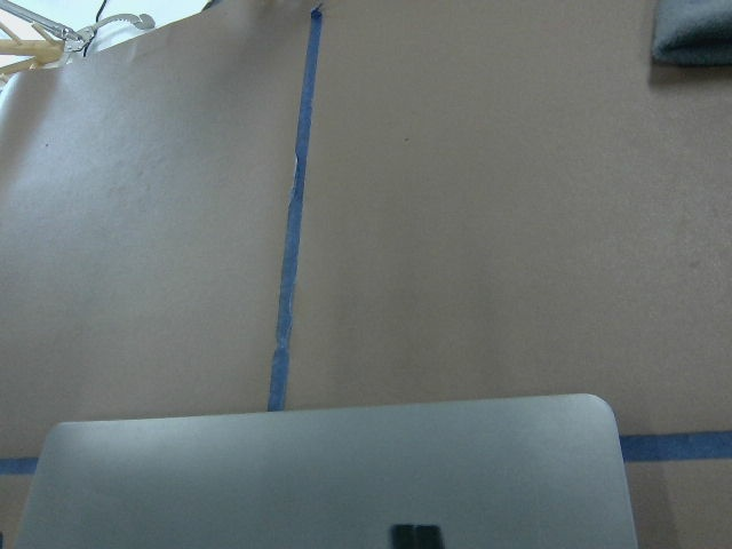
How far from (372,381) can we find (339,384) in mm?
18

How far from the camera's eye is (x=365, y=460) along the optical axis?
0.784 feet

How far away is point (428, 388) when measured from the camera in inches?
9.93

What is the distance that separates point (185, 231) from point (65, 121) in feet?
0.792

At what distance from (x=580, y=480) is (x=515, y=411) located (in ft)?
0.116

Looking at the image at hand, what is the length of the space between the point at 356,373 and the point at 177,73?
1.124ft

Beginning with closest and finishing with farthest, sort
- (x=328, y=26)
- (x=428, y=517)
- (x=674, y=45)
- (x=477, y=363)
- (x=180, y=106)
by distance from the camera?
(x=428, y=517) < (x=477, y=363) < (x=674, y=45) < (x=328, y=26) < (x=180, y=106)

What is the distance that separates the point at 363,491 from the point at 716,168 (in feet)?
0.725

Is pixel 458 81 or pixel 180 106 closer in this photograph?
pixel 458 81

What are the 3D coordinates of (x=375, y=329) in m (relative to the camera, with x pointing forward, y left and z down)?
(0.277, -0.004, 0.030)

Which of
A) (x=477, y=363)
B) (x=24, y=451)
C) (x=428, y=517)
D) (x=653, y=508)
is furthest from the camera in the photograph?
(x=24, y=451)

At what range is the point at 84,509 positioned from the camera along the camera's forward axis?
0.285 meters

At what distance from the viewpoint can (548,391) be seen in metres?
0.231

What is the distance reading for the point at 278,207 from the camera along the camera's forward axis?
0.345 metres

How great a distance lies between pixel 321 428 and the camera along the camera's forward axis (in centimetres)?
25.4

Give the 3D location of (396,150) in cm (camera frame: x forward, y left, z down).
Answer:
(33.0, -1.8, -7.6)

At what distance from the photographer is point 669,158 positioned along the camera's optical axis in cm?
25.9

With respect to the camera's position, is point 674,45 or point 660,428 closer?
point 660,428

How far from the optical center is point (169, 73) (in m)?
0.473

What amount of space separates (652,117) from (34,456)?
407 millimetres

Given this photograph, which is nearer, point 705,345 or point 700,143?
point 705,345

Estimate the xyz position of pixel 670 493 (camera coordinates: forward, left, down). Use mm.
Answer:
(197, -114, 83)

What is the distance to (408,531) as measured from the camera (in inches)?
8.60
